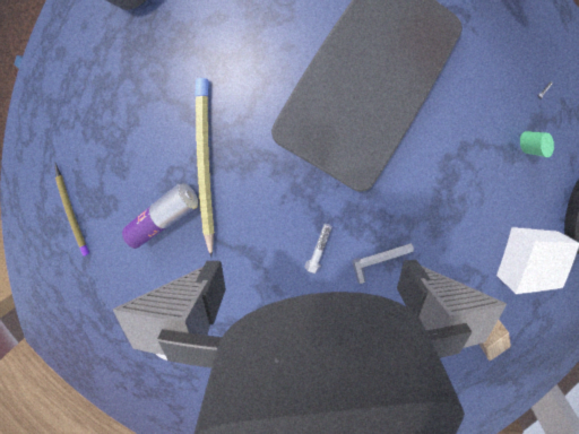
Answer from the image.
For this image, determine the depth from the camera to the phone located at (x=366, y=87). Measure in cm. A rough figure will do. 14 cm
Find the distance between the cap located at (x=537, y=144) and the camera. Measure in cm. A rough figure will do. 12 cm
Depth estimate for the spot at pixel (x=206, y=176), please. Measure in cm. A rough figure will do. 17 cm
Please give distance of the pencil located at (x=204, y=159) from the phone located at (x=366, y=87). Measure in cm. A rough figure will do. 11 cm
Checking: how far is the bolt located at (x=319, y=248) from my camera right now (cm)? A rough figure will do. 17 cm
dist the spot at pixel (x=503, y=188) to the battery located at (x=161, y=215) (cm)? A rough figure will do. 26 cm
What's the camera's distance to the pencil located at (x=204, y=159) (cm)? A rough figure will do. 16 cm
